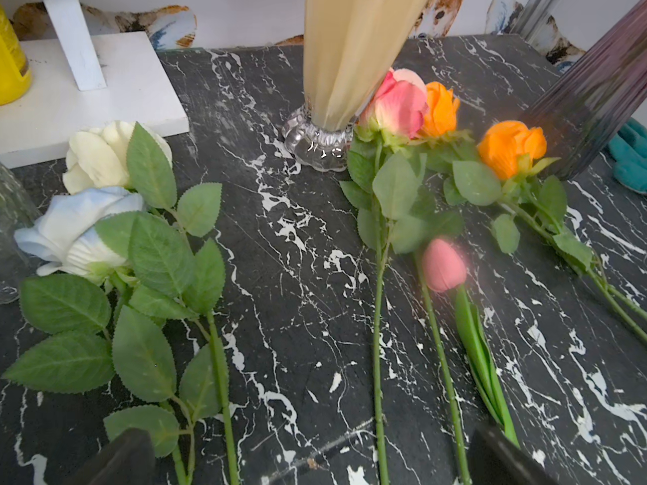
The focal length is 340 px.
The camera is separated from the point at (102, 369) by 19.8 centimeters.
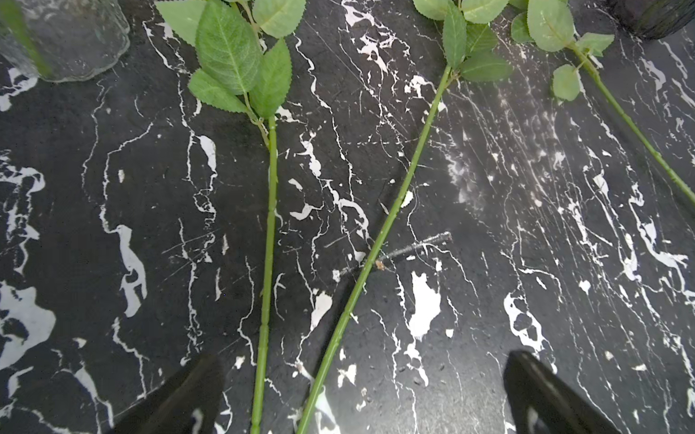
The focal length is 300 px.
The camera is separated from the point at (635, 130) by 29.8 centimeters.
